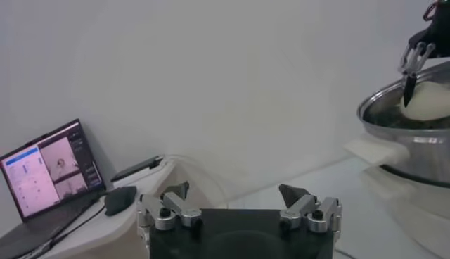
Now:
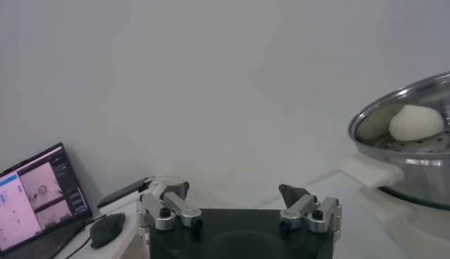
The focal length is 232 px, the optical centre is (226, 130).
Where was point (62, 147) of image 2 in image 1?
[78, 123]
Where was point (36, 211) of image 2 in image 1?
[55, 182]
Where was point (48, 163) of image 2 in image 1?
[65, 138]
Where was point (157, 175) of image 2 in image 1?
[167, 154]
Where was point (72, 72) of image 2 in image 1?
[89, 51]
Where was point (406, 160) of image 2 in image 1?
[414, 139]
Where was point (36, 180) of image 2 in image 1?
[55, 153]
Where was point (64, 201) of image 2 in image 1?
[80, 174]
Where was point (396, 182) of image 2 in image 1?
[401, 161]
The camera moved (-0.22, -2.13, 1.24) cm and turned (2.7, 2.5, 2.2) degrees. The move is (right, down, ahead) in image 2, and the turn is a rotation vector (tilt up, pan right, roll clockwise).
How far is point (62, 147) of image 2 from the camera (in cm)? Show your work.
Same point in image 1: (78, 123)
Lens distortion: small
Without the rotation = (78, 123) rotated by (-2.7, -2.5, -2.2) degrees = (63, 140)
Disparity in y = 140 - 147 = -7 px, too small to triangulate
Depth by eye: about 70.5 cm
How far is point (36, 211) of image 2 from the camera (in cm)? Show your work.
Same point in image 1: (55, 182)
Lens distortion: small
Without the rotation = (55, 182) rotated by (-2.7, -2.5, -2.2) degrees = (39, 203)
Disparity in y = 203 - 211 = -8 px, too small to triangulate
Depth by eye: about 72.8 cm
